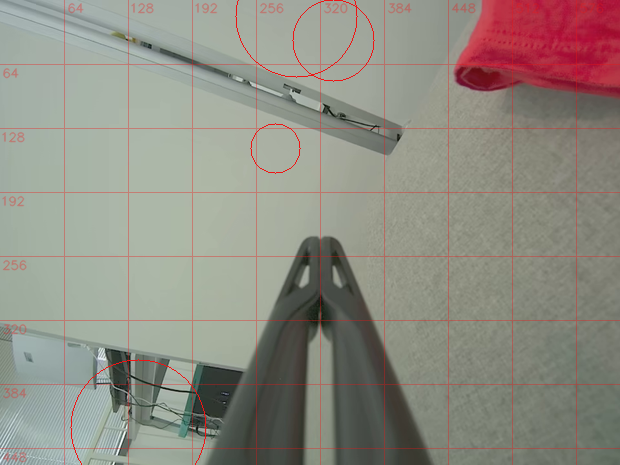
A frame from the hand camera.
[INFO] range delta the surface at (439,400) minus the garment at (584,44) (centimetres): 7.6
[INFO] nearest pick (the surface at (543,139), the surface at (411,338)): surface at (543,139)
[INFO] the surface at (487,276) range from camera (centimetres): 17.3
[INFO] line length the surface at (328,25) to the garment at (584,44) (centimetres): 53.5
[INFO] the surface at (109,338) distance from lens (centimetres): 113.6
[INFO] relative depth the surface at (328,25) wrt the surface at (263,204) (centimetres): -23.7
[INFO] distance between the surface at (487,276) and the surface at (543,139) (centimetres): 7.9
